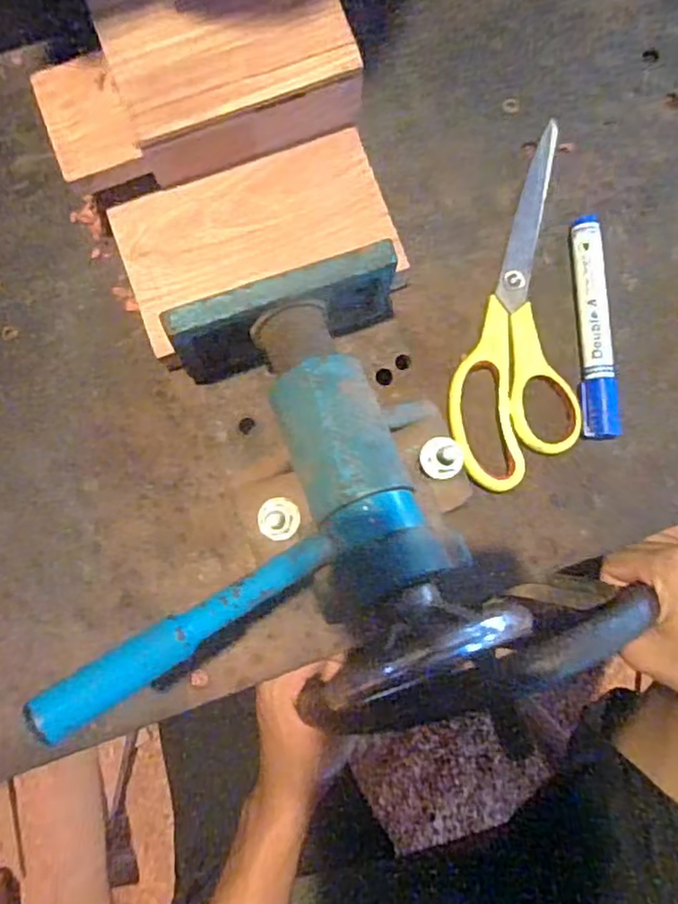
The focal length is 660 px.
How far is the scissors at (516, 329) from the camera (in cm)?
41.2
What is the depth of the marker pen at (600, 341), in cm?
40.4
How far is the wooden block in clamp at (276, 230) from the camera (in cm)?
40.6
